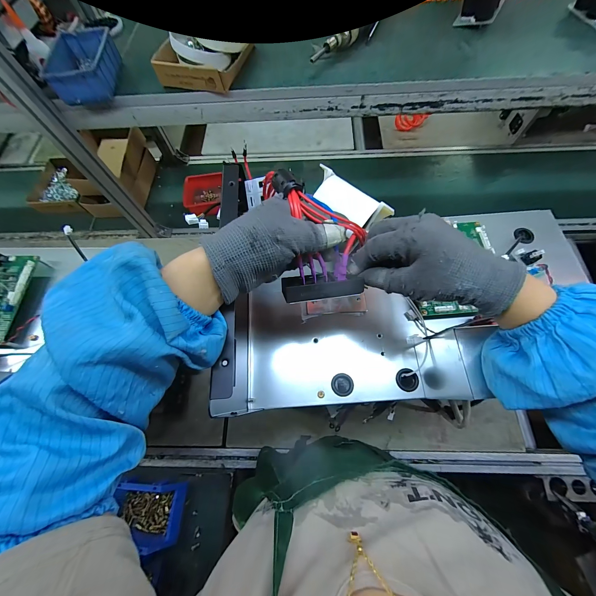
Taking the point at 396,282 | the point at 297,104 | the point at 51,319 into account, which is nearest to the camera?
the point at 51,319

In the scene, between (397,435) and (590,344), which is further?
(397,435)

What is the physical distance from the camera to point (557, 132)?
90.7cm

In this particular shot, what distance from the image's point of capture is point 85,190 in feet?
2.960

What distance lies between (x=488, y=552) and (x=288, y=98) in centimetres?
66.7

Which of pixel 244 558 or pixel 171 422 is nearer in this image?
pixel 244 558

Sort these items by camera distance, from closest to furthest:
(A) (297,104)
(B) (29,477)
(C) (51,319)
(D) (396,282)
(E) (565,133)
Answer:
(B) (29,477) → (C) (51,319) → (D) (396,282) → (A) (297,104) → (E) (565,133)

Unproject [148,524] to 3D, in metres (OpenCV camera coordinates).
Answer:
(-0.315, 0.477, 0.540)

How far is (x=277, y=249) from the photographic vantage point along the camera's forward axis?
8.25 inches

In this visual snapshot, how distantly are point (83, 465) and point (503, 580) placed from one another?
0.275 metres

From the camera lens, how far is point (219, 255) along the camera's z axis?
198 millimetres

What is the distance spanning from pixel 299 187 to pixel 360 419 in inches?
22.57

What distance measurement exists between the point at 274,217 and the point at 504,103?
59.2 cm

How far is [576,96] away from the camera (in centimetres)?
48.3

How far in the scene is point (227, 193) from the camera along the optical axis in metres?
0.295

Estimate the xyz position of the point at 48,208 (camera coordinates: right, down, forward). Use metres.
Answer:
(-0.877, -0.316, 0.901)

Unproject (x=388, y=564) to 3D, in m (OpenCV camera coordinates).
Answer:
(0.059, 0.175, 0.168)

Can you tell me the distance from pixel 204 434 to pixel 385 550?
567mm

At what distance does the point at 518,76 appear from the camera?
17.99 inches

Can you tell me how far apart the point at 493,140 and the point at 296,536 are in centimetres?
127.0

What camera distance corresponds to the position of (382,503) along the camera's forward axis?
0.215m

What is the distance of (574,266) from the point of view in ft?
1.304

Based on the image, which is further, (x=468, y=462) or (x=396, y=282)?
(x=468, y=462)
